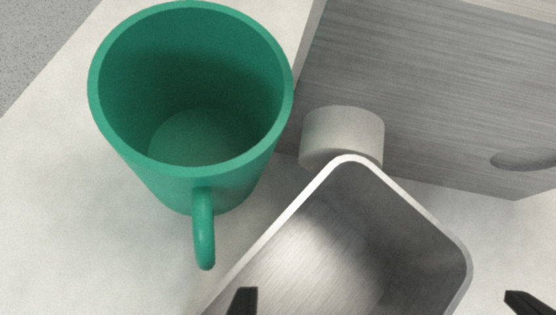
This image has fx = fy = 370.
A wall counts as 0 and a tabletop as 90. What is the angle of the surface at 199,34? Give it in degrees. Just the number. 2
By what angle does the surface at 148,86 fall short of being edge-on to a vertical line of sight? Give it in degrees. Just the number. 2
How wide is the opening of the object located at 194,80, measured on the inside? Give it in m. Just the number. 0.088
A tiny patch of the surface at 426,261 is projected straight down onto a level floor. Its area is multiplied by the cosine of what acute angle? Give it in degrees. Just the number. 90
